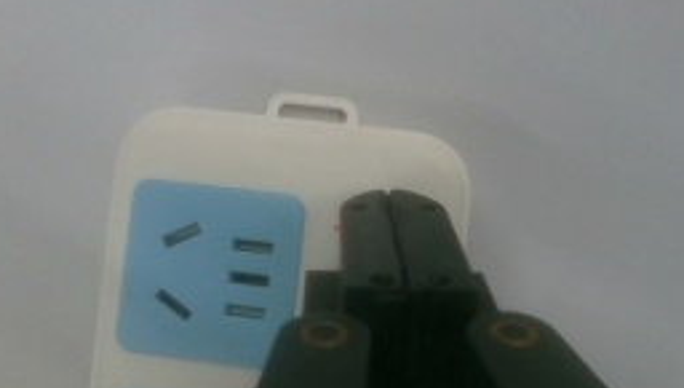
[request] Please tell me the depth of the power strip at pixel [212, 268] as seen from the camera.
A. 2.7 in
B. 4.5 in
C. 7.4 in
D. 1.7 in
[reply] B.
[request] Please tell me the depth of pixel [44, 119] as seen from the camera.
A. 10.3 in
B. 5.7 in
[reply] B.
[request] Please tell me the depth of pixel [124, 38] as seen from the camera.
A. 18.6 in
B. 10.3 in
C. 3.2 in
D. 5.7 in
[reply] D.
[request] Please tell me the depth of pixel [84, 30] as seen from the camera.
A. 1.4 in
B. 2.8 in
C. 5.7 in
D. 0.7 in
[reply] C.
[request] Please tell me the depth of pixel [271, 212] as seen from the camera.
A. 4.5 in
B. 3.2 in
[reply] A.
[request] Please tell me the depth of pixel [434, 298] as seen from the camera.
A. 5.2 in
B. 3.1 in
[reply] B.
